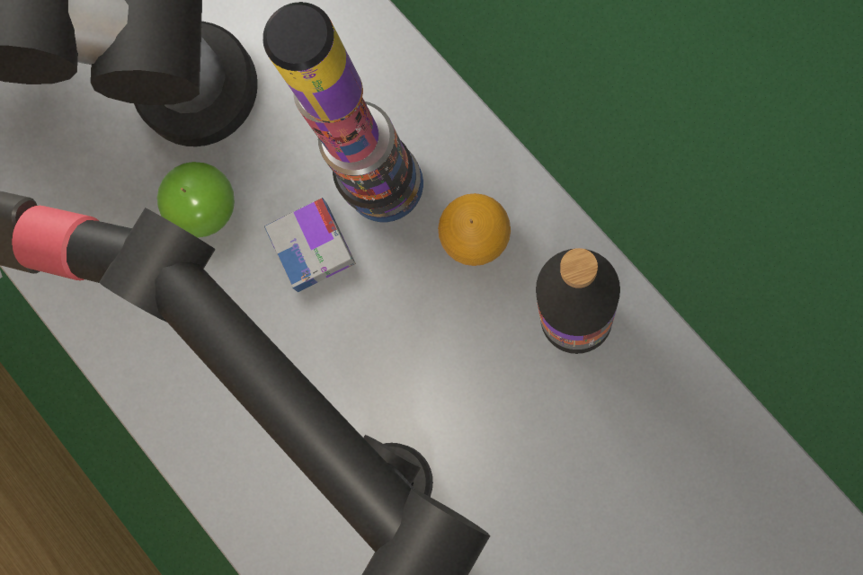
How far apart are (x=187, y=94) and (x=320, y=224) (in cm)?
19.7

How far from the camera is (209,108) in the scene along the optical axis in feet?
4.275

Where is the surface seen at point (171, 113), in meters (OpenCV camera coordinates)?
(-0.287, -0.192, 1.307)

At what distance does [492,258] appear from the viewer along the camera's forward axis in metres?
1.233

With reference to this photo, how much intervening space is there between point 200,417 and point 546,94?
115.0 cm

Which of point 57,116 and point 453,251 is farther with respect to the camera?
point 57,116

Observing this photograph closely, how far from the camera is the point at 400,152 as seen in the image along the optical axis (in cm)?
116.7

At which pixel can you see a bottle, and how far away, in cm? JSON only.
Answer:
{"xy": [577, 299], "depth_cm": 102.1}

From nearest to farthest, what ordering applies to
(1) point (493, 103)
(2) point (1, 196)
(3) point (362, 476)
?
(3) point (362, 476), (2) point (1, 196), (1) point (493, 103)

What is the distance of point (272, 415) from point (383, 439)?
440 millimetres

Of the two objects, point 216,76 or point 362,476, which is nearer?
point 362,476

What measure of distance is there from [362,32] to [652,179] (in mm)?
958

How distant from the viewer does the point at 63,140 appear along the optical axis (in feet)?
4.443

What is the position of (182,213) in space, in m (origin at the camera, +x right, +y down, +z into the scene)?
(-0.263, -0.078, 1.249)

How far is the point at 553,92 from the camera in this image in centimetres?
220.7

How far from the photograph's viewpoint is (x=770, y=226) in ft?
6.957

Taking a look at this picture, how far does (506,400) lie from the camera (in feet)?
4.095

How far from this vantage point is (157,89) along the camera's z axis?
1175mm
